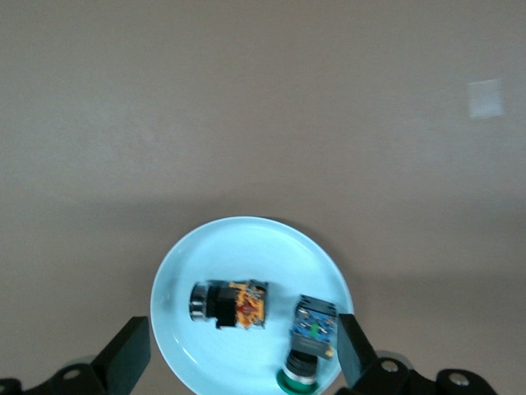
The orange switch @ [231, 303] lies to the gripper's left.
The forward distance from the fingertips along the tool axis to the orange switch @ [231, 303] is 10.8 centimeters.
In this camera frame, the fingers aim at the light blue plate @ [246, 239] once they move up.
